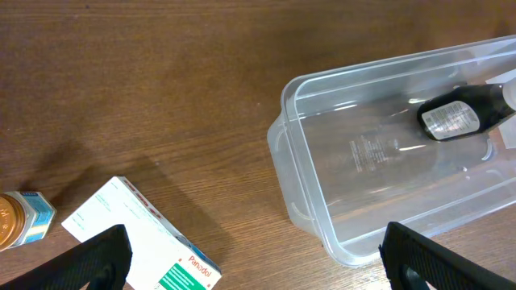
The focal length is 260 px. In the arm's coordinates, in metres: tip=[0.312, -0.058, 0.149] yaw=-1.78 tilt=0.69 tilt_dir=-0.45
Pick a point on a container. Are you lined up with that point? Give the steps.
Container: at (27, 213)
Spot straight below the gripper: (224, 215)
Offset right in the picture ≈ -0.142 m
Offset up in the picture ≈ 0.004 m
Picture right, in the arm's axes = (cos(yaw), sin(yaw)) = (cos(-1.78), sin(-1.78)) = (-0.208, -0.978)
Picture up, in the arm's axes = (-sin(yaw), cos(yaw)) = (0.978, -0.208)
Move = offset right * picture right + offset up * picture up = -0.142 * (-0.208, -0.978) + 0.004 * (0.978, -0.208) = (0.033, 0.138) m
New position = tip + move = (0.312, -0.058) + (0.033, 0.138) = (0.345, 0.080) m
Distance to move = sqrt(0.033^2 + 0.138^2) = 0.142 m
Lined up (within 0.02 m)? 0.142 >= 0.02, so no
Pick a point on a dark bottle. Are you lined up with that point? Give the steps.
Dark bottle: at (464, 112)
Spot straight below the gripper: (224, 215)
Offset right in the picture ≈ 0.224 m
Offset up in the picture ≈ 0.100 m
Picture right, in the arm's axes = (cos(yaw), sin(yaw)) = (cos(-1.78), sin(-1.78)) = (-0.208, -0.978)
Picture up, in the arm's axes = (-sin(yaw), cos(yaw)) = (0.978, -0.208)
Move = offset right * picture right + offset up * picture up = 0.224 * (-0.208, -0.978) + 0.100 * (0.978, -0.208) = (0.051, -0.240) m
New position = tip + move = (0.312, -0.058) + (0.051, -0.240) = (0.363, -0.298) m
Distance to move = sqrt(0.051^2 + (-0.240)^2) = 0.245 m
Lined up (within 0.02 m)? 0.245 >= 0.02, so no
